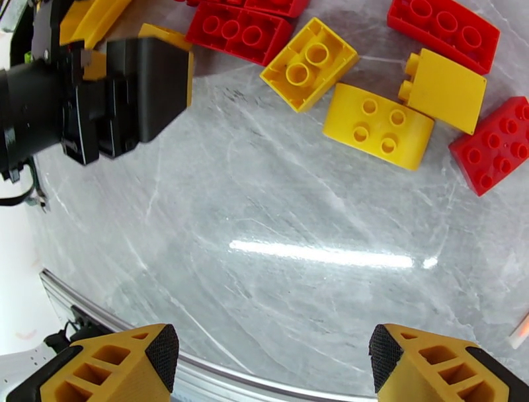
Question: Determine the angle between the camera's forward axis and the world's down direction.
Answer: 29 degrees.

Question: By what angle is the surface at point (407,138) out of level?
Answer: 12 degrees.

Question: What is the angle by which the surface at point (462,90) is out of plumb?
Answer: 90 degrees.

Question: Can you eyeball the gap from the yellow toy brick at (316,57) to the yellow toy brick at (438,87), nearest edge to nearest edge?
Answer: 1.0 in.

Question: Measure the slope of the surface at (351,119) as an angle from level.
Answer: 10 degrees.

